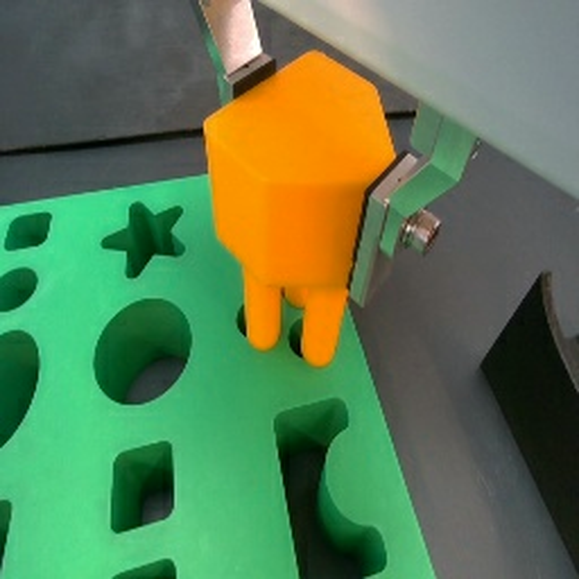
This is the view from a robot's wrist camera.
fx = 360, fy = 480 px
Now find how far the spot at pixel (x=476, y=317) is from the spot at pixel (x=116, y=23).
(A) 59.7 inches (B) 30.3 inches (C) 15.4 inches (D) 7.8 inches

C

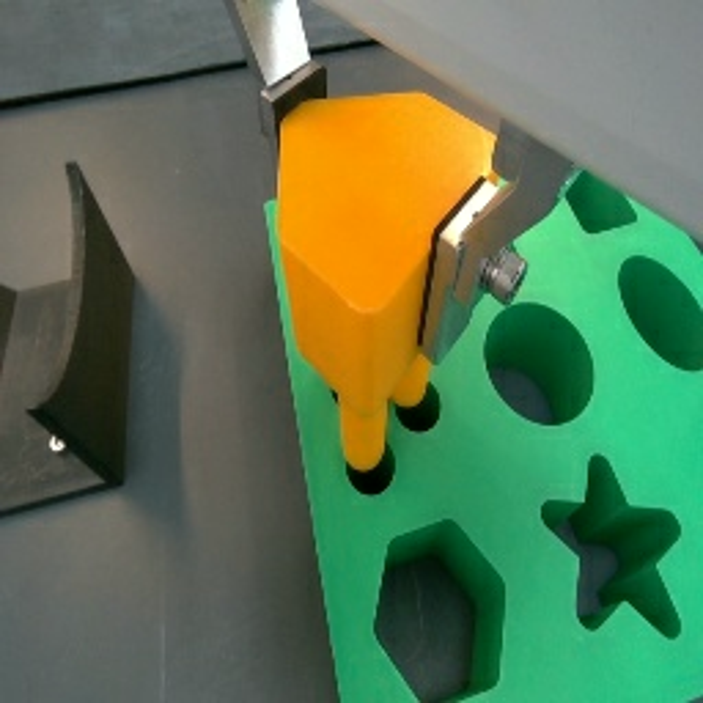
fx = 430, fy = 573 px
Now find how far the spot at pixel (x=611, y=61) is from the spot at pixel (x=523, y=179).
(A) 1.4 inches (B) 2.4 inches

A

